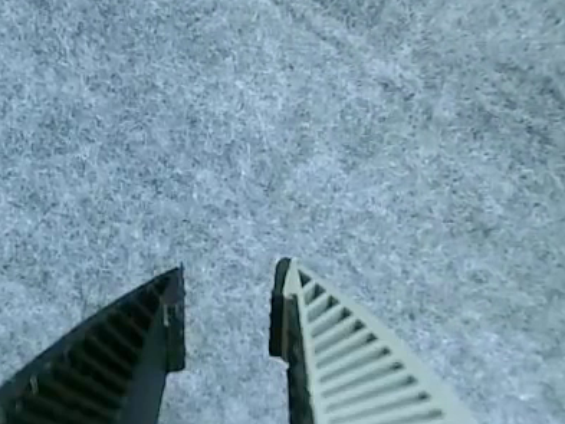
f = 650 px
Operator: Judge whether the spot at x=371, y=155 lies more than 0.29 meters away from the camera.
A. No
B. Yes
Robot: A. No
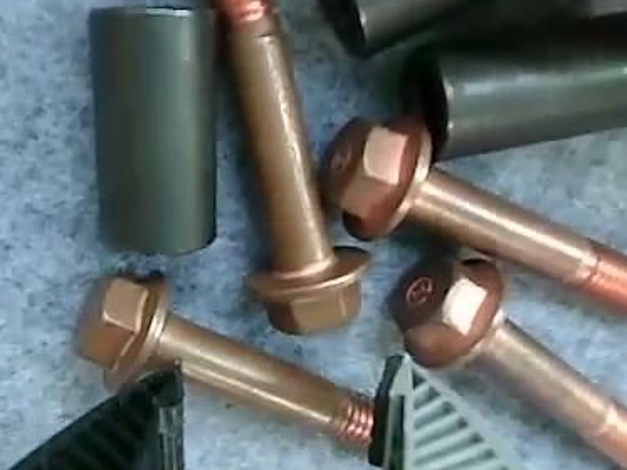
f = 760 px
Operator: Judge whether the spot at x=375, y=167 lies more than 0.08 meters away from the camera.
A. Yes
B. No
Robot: A. Yes
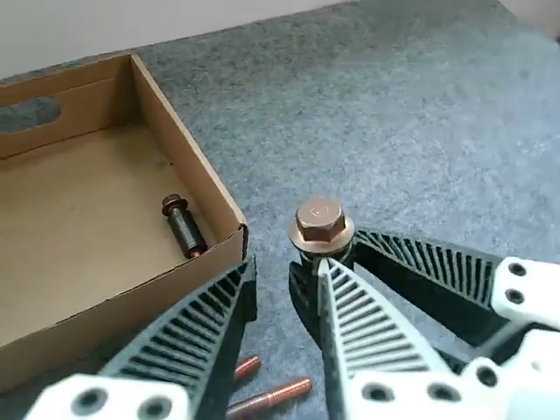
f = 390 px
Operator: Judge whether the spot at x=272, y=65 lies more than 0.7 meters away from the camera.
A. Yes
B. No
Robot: B. No
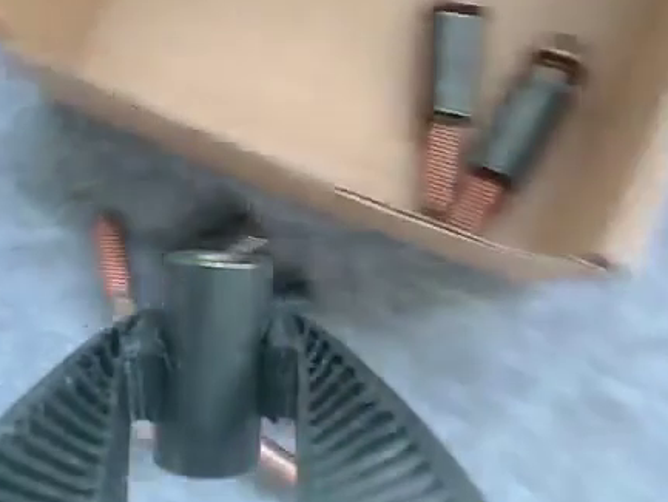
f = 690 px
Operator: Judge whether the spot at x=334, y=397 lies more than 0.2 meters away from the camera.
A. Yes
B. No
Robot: B. No
